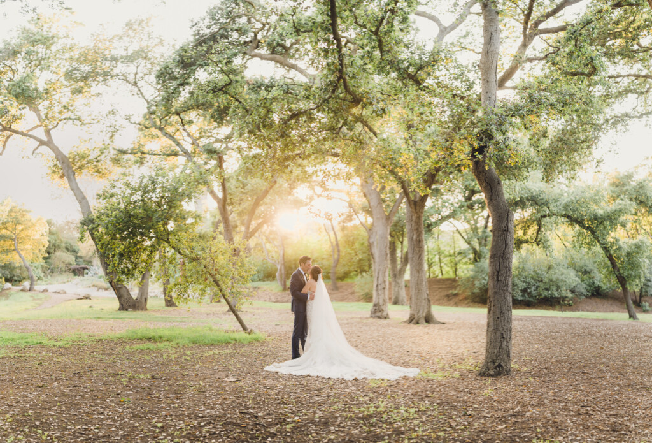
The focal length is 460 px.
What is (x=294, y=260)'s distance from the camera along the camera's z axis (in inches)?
2183

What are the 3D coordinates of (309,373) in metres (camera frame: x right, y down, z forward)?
(-0.31, 2.95, 9.01)

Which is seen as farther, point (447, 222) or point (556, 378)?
point (447, 222)

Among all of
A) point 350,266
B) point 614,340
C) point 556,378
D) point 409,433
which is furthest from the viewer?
point 350,266

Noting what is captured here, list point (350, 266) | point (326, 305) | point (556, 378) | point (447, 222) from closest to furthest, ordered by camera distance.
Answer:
point (556, 378) → point (326, 305) → point (447, 222) → point (350, 266)

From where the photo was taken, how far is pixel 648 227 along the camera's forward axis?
3262 centimetres

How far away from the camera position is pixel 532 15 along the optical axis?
1301 cm

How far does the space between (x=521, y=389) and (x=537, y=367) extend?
2.27 meters

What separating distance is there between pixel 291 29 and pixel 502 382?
10345mm

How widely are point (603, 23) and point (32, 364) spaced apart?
16351mm

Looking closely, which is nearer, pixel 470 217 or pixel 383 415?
pixel 383 415

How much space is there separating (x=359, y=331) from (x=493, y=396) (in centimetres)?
970

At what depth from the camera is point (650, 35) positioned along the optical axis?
13.0m

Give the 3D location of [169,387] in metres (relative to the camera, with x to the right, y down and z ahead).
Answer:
(-2.67, 2.82, 7.89)

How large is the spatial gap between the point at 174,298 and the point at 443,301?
1240 inches

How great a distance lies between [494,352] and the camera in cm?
864

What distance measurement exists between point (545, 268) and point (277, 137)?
29.7 m

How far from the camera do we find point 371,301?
130 ft

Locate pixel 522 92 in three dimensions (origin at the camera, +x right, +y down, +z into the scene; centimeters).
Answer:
(410, -270, 969)

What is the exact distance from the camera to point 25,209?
39.8 metres

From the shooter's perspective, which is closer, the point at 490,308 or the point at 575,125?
the point at 490,308

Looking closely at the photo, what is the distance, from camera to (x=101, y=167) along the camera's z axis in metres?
26.2

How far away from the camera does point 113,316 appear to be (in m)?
21.5
